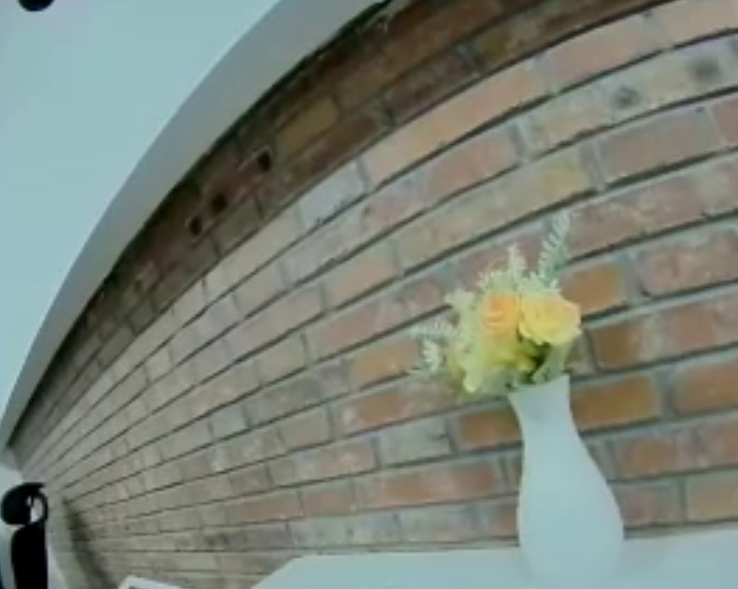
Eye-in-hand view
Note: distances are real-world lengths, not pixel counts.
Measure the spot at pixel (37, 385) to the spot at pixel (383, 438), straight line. Around 154.9cm.
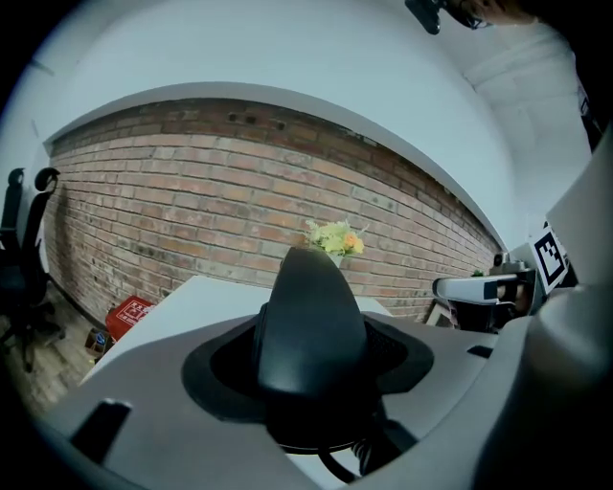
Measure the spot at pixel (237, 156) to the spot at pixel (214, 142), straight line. Around 11.3cm.
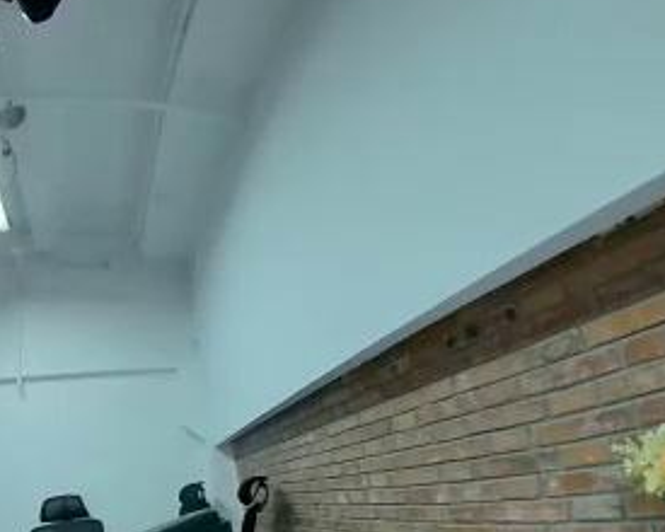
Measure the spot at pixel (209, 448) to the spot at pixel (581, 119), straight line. Around 278.4cm.
